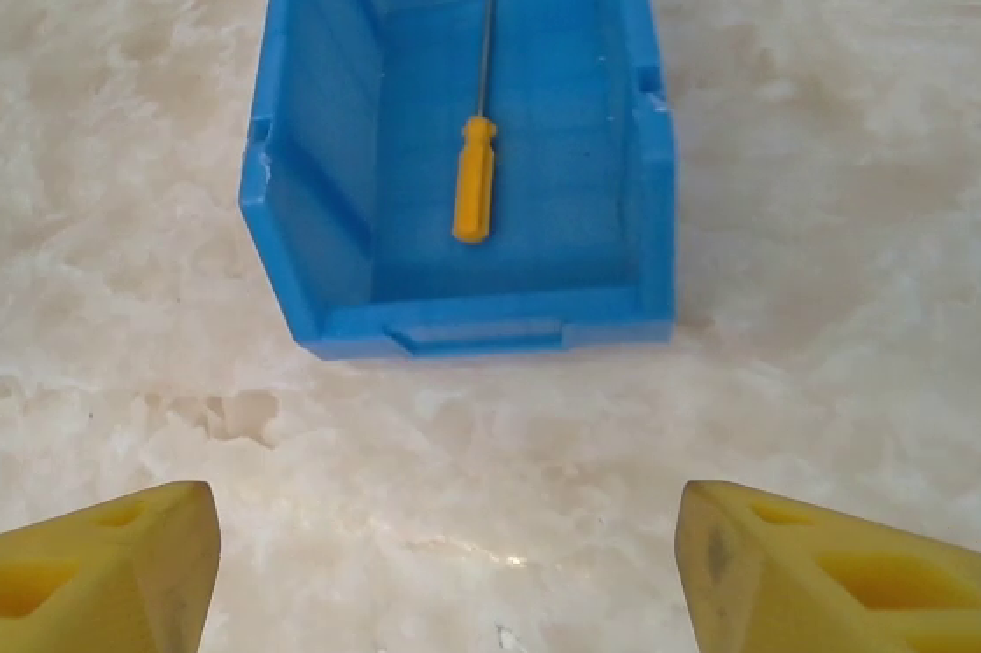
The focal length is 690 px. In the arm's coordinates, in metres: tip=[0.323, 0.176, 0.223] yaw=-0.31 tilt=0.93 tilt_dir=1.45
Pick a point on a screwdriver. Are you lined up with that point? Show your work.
Screwdriver: at (475, 160)
Spot straight below the gripper: (574, 567)
Offset right in the image ≈ -0.030 m
Offset up in the image ≈ 0.185 m
Image right, in the arm's axes = (cos(yaw), sin(yaw)) = (cos(-0.31), sin(-0.31)) = (0.952, -0.305)
Image up, in the arm's axes = (-sin(yaw), cos(yaw)) = (0.305, 0.952)
Move = offset right × image right + offset up × image up = -0.030 × (0.952, -0.305) + 0.185 × (0.305, 0.952) = (0.028, 0.185) m
Target = tip + move = (0.323, 0.176) + (0.028, 0.185) = (0.351, 0.361) m
Length of the move = √(0.028² + 0.185²) = 0.187 m
Lined up (within 0.02 m)? 0.187 ≥ 0.02, so no
